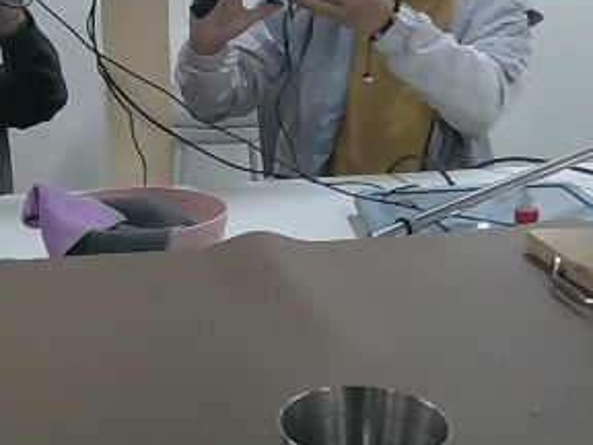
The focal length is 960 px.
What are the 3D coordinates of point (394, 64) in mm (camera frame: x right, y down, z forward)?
(140, -227, 1405)

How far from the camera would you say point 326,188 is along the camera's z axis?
150.3 cm

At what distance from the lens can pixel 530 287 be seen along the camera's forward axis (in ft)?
2.52

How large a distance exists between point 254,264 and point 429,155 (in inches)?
33.02

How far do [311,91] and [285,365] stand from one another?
1.05m

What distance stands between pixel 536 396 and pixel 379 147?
1041 mm

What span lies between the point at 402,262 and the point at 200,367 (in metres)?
0.27

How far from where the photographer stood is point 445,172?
5.036 feet

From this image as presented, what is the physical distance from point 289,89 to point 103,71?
0.38 m

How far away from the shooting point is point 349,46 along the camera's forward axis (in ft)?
5.17

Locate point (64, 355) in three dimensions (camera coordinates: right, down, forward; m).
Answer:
(-0.151, 0.087, 0.615)

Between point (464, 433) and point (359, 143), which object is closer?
point (464, 433)

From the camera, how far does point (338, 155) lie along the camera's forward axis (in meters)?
1.63

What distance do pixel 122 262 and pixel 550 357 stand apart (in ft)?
1.17

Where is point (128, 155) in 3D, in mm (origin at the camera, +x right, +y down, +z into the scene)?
(-246, -98, 1392)

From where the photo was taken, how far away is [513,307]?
722mm

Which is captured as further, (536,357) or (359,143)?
(359,143)

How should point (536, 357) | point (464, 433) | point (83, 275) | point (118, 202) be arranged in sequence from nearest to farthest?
point (464, 433)
point (536, 357)
point (83, 275)
point (118, 202)

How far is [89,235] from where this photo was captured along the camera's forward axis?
892mm

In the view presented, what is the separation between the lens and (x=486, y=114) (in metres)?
1.46

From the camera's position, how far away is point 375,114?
1.58 metres

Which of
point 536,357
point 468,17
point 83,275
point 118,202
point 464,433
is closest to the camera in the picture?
point 464,433
